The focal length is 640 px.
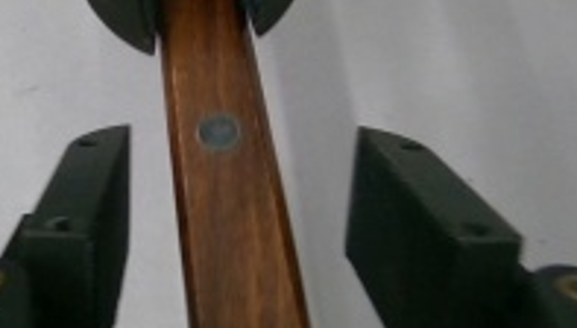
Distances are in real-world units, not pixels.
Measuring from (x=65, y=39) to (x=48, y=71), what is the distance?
0.010 meters

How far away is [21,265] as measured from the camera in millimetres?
60

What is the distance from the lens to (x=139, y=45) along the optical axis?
9.0cm

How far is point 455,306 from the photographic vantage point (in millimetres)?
69

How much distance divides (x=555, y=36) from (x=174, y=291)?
0.105 meters

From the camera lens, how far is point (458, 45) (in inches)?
6.17

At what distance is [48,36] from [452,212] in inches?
4.89

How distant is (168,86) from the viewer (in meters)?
0.091

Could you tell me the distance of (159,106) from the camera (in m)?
0.152

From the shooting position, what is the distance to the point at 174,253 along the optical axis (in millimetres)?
141

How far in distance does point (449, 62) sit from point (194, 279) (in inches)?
3.80

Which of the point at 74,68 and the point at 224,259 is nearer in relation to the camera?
the point at 224,259

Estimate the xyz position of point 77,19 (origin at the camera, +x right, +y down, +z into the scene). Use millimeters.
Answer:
(-56, -38, 161)

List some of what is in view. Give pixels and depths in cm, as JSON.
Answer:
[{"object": "handle", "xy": [226, 218], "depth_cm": 8.4}]

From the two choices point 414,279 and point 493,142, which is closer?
point 414,279

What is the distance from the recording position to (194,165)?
86mm

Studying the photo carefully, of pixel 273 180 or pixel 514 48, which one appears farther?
pixel 514 48

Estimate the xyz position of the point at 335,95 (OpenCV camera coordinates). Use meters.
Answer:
(0.010, -0.016, 0.153)
